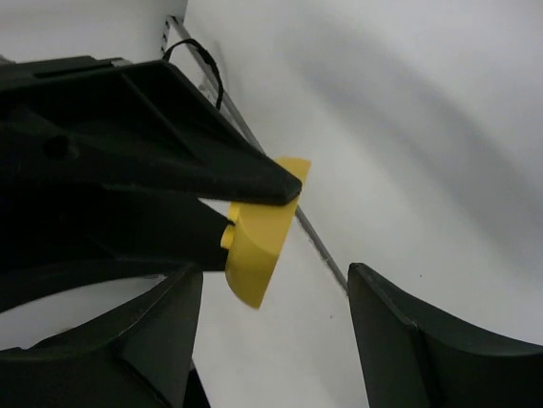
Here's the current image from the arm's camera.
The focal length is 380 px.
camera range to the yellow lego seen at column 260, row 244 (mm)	125
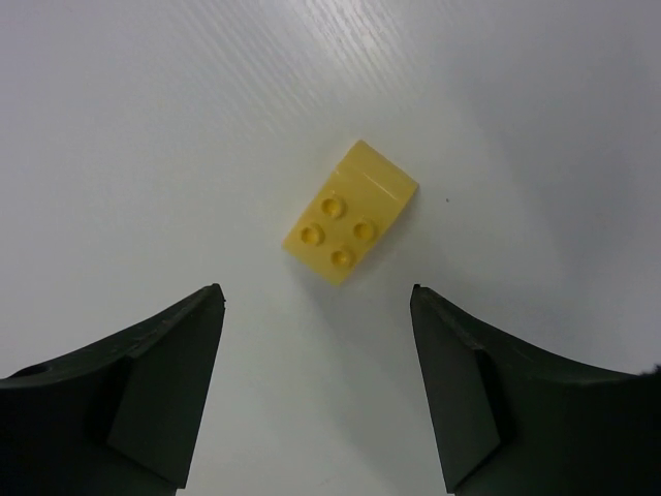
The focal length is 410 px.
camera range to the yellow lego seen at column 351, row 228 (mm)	164
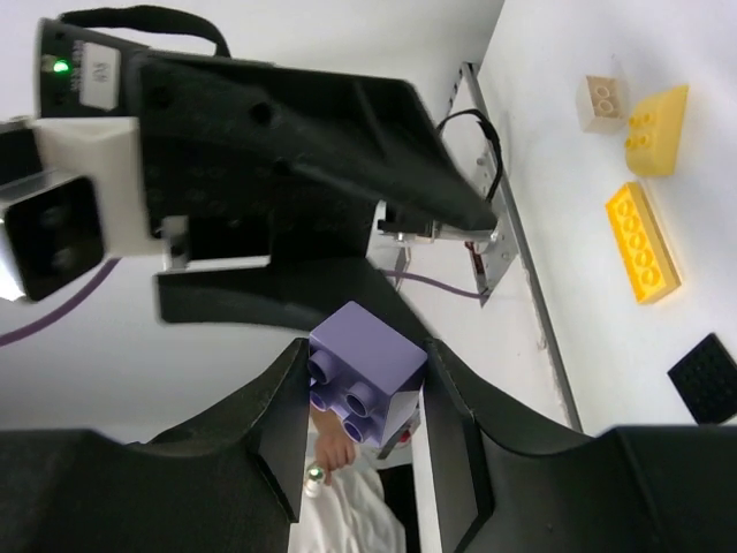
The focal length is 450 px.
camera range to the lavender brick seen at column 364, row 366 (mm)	126
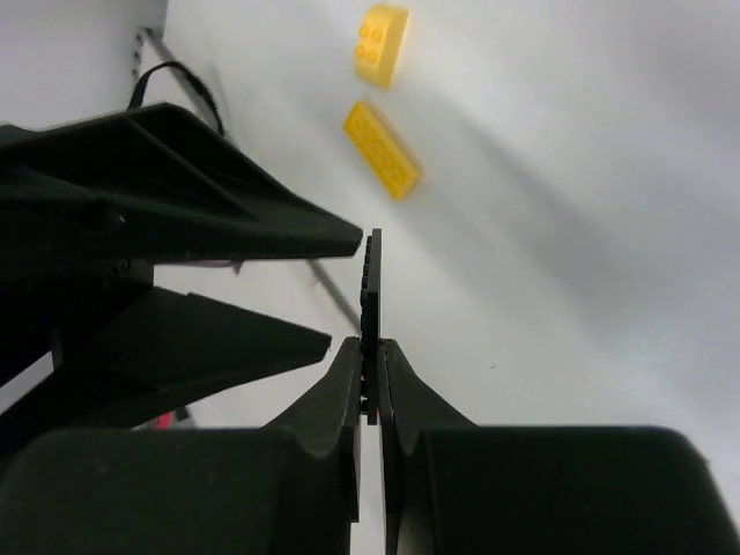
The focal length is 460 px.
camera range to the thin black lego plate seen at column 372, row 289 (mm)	123
